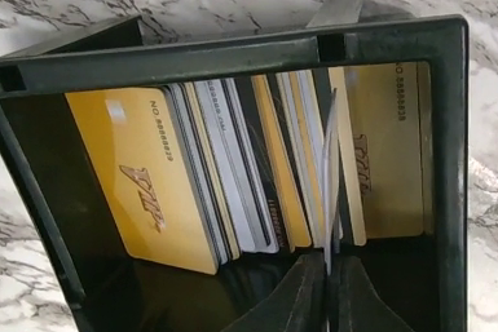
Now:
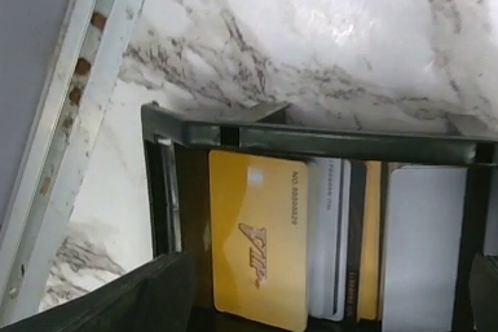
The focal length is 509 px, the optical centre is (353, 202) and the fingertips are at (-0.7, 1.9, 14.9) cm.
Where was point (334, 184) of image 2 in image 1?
[220, 103]
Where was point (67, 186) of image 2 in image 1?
out of view
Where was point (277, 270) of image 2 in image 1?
[170, 212]
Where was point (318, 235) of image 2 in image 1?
[220, 165]
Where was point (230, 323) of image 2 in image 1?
[148, 270]
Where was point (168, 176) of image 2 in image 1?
[5, 133]
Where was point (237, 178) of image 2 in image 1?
[100, 117]
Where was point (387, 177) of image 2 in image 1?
[277, 87]
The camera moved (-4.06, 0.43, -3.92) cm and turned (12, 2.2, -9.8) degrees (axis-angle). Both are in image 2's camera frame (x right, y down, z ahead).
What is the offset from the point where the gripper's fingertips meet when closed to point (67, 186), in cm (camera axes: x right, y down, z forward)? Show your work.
Same point in image 1: out of view, so can't triangulate
Depth by eye ≈ 29.2 cm
Right of the camera ≈ -16.6 cm
Down from the camera ≈ -0.9 cm
From the fingertips = (right, down, depth) - fingertips = (-16.6, -0.9, 29.2) - (-0.7, 1.9, 14.9) = (-15.9, -2.8, 14.3) cm
If I closed now, would that point be between the fingertips? no
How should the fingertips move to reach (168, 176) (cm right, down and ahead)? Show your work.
Same point in image 1: (5, 133)
Lens distortion: small
Corrected for the turn = (5, 133) rotated by (-12, -2.2, 9.8) degrees = (-9, 179)
Parallax in x = -9 - 168 = -177 px
Pixels from centre = -9 - 353 = -362 px
Depth = (focal length * move right - pixels from centre * move ahead) / parallax = (509 * (-4.06) - (-362) * (-3.92)) / (-177) = (-2066.54 - 1419.04) / (-177) = -3485.58 / (-177) = 19.7 cm
Right of the camera = (x - centre x) * depth / focal length = (168 - 353) * 19.7 / 509 = -7.2 cm
Down from the camera = (y - centre y) * depth / focal length = (176 - 202) * 19.7 / 509 = -1.0 cm
From the fingertips = (right, down, depth) - fingertips = (-7.2, -1.0, 19.7) - (-0.7, 1.9, 14.9) = (-6.5, -2.9, 4.8) cm
If I closed now, would that point be between the fingertips? no
